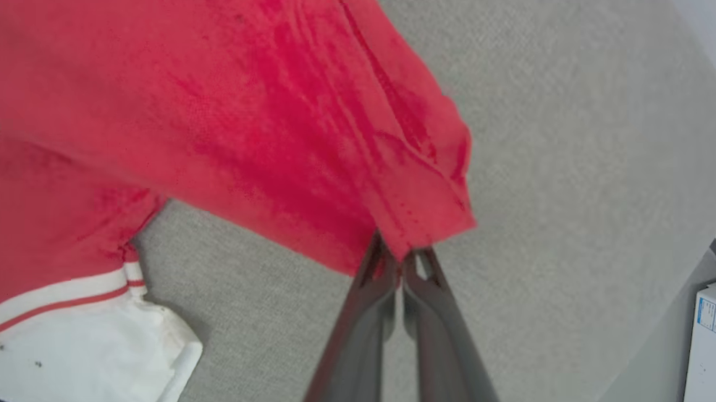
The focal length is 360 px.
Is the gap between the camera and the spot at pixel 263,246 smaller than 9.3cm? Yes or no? no
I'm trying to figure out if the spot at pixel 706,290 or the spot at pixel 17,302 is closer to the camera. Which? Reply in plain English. I'd say the spot at pixel 17,302.
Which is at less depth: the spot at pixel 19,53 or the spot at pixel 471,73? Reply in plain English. Should be the spot at pixel 19,53.
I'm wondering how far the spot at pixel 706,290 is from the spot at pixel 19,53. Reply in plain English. approx 110.3cm
